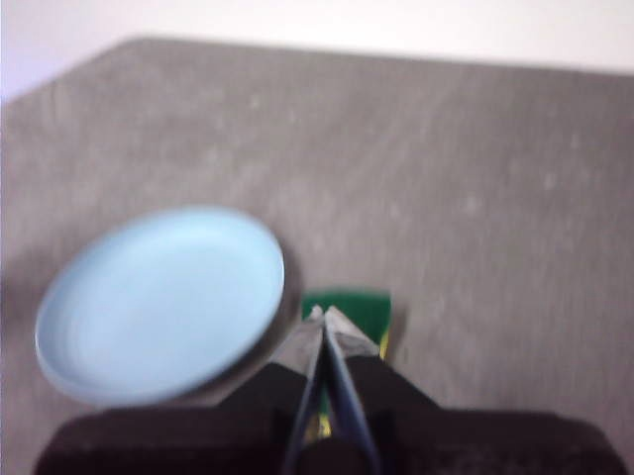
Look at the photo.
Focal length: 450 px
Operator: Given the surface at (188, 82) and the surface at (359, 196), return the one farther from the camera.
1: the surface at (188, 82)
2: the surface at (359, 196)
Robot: 1: the surface at (188, 82)
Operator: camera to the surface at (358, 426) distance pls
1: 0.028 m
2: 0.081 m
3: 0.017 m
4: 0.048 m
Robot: 2: 0.081 m
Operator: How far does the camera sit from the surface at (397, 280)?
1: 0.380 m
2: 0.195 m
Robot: 1: 0.380 m
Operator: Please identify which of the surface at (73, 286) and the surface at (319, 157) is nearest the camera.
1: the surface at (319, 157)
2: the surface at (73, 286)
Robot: 2: the surface at (73, 286)
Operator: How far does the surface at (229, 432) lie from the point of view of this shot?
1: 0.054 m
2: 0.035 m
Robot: 1: 0.054 m
